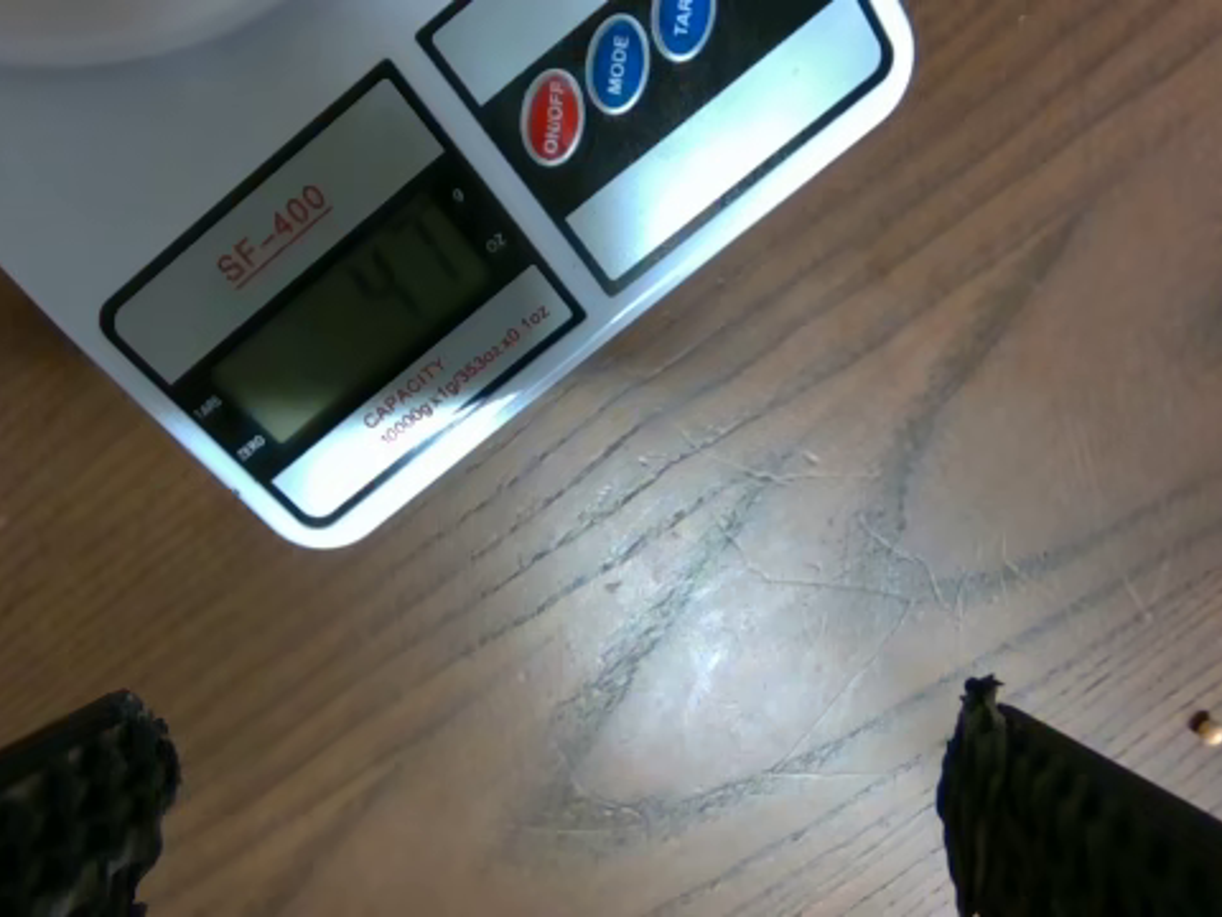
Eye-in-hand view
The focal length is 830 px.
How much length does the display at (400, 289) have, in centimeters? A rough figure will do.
approximately 5 centimeters

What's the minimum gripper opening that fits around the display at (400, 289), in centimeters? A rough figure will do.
approximately 2 centimeters

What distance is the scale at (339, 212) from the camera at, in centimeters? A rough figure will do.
approximately 14 centimeters

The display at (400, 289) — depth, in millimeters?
approximately 149 millimeters

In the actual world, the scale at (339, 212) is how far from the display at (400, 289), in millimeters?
approximately 16 millimeters

